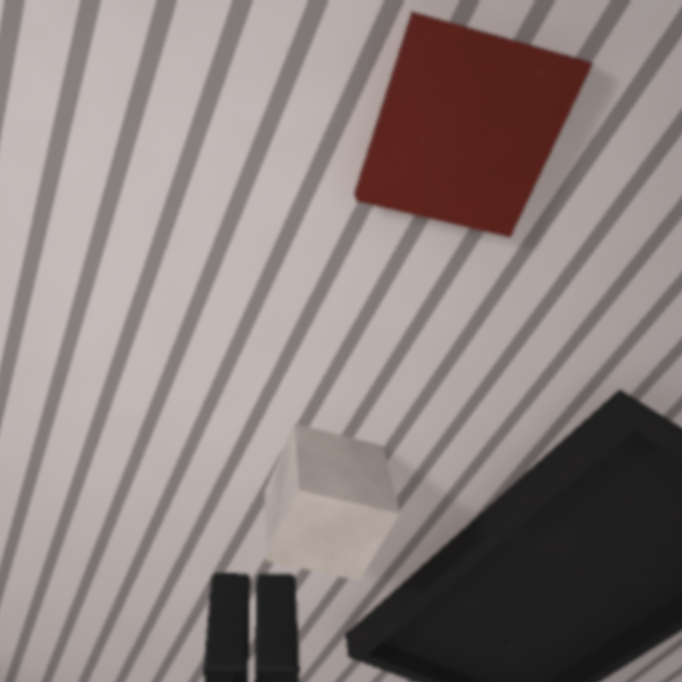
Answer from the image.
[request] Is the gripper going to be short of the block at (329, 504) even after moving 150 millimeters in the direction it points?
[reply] nope
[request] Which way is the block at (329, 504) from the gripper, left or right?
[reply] right
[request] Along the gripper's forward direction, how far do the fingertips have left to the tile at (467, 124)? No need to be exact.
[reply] around 145 millimeters
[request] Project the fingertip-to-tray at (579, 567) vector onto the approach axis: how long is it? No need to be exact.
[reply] around 148 millimeters
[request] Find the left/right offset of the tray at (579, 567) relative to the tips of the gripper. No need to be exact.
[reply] 169 millimeters right
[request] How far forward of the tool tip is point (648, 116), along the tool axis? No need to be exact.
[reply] around 154 millimeters
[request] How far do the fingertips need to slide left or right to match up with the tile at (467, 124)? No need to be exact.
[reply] 68 millimeters right
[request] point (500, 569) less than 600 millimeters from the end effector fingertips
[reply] yep
